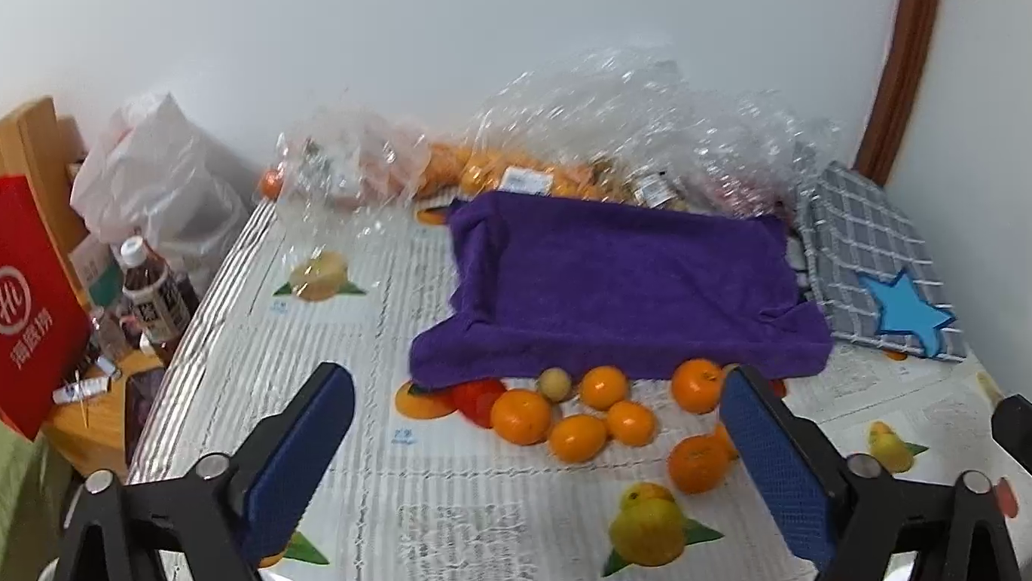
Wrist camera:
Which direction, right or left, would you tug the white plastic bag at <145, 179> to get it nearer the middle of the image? Right
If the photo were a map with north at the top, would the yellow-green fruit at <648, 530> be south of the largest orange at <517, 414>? Yes
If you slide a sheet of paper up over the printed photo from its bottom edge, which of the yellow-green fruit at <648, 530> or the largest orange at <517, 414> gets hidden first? The yellow-green fruit
